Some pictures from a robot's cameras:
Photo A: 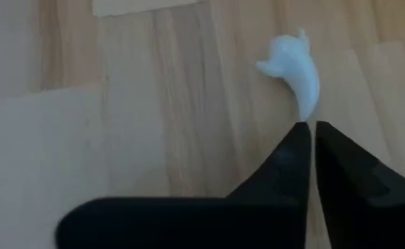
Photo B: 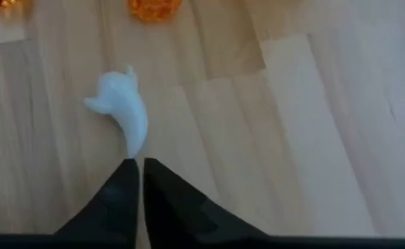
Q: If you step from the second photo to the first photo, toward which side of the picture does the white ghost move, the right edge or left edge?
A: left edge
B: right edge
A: B: right edge
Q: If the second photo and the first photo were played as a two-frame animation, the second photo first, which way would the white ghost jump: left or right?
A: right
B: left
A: A: right
